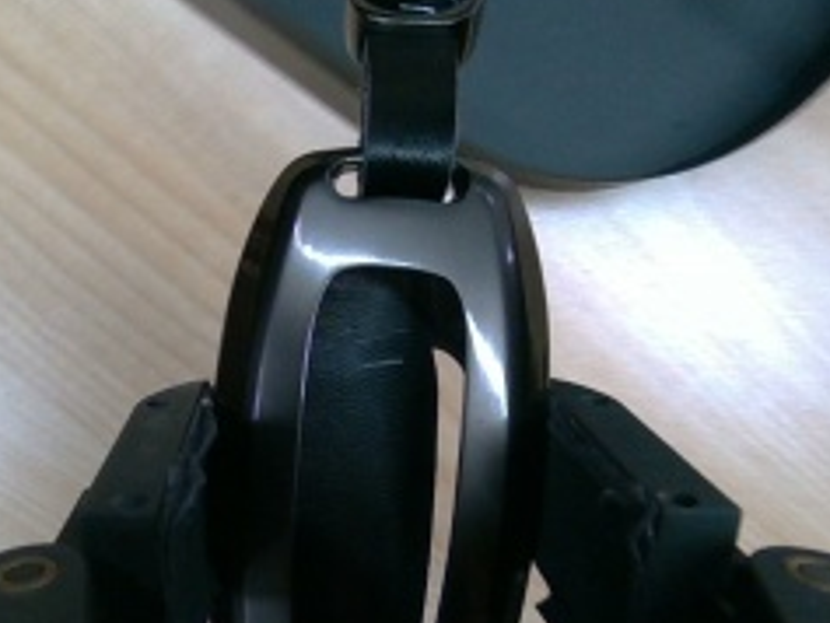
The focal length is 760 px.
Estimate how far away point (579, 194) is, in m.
0.22
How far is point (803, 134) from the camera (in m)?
0.22
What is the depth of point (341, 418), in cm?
8.9
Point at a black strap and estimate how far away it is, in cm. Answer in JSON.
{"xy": [411, 64], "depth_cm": 8.4}
